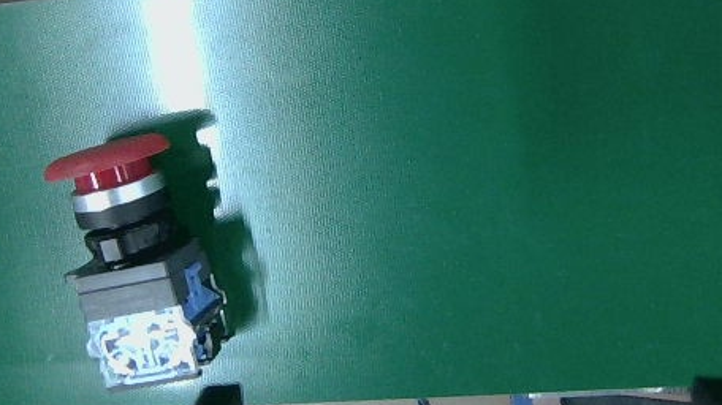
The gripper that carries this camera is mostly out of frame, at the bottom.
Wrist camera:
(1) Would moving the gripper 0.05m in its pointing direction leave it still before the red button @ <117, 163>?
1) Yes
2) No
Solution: 1
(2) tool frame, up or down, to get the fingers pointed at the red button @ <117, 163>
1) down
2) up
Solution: 2
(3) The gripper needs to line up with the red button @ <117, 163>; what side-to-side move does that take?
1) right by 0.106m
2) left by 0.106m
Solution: 2
